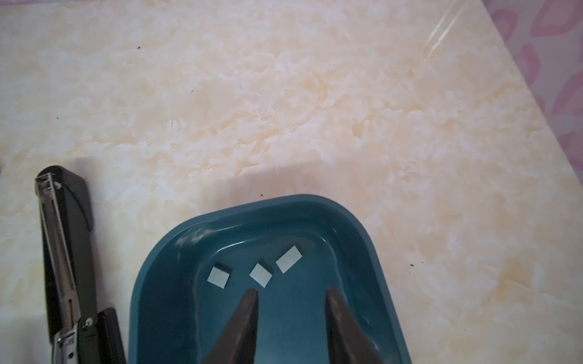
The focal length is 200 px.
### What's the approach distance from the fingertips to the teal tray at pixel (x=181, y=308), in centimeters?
About 4.8 centimeters, forward only.

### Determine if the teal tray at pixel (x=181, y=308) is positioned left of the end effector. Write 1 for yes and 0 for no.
1

